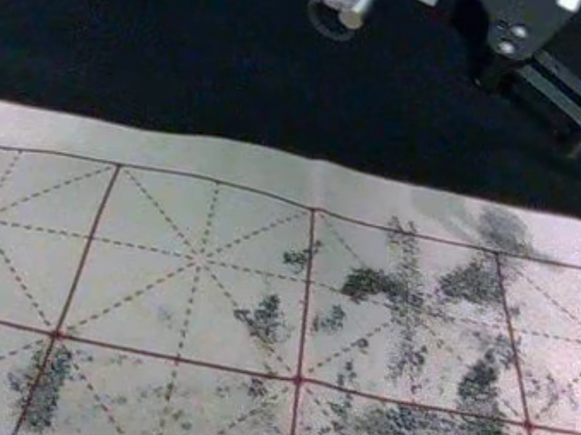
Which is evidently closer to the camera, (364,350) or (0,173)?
(364,350)

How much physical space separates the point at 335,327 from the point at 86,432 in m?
0.112

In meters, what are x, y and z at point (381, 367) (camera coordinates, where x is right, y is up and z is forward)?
(0.038, -0.064, 0.285)

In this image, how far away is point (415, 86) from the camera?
44.5cm

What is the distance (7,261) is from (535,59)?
22.8 centimetres

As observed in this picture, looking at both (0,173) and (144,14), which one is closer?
(0,173)

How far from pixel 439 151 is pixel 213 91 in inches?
5.39

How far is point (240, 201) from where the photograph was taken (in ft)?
1.103

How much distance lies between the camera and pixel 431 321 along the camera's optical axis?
310 millimetres

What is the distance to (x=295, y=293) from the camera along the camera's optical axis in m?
0.302

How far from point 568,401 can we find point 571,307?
0.186 feet

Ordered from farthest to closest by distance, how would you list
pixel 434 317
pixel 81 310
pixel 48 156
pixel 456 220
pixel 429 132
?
pixel 429 132
pixel 456 220
pixel 48 156
pixel 434 317
pixel 81 310

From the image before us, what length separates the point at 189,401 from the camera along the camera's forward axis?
0.838 ft

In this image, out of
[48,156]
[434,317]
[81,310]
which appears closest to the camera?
[81,310]

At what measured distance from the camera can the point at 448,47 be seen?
1.614ft

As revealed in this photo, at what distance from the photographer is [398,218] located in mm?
352

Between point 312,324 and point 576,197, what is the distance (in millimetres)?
198

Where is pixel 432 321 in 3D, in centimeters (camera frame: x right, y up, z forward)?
(6.5, -4.8, 31.0)

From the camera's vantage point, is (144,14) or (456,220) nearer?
(456,220)

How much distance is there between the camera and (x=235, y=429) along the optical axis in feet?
0.827

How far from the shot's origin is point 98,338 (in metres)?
0.267

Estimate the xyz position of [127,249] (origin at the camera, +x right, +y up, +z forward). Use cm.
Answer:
(-7.3, -1.4, 30.1)

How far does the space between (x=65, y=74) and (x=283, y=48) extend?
0.141 m
